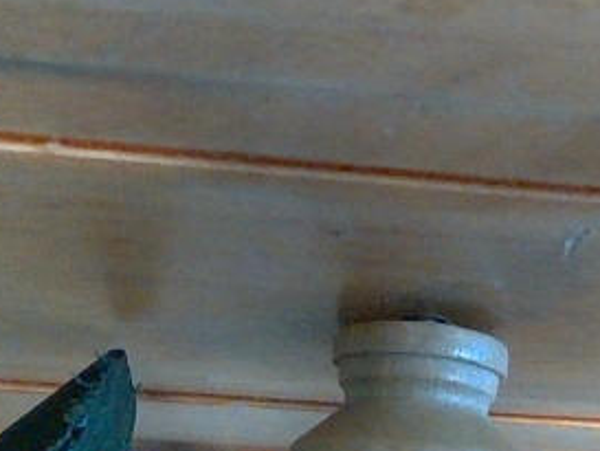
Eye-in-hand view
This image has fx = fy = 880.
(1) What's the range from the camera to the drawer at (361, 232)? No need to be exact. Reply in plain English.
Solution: Depth: 3 inches.
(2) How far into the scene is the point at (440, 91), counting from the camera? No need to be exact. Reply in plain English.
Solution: It's roughly 2 inches from the lens.
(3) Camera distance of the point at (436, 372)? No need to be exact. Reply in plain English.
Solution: I'd estimate 3 inches.
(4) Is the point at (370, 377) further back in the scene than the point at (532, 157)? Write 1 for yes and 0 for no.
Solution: 1
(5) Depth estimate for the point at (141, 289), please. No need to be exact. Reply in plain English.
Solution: I'd say 4 inches.
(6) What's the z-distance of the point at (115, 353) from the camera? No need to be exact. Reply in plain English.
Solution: Depth: 4 inches.
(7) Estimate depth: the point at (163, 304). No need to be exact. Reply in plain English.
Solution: Somewhere near 4 inches.
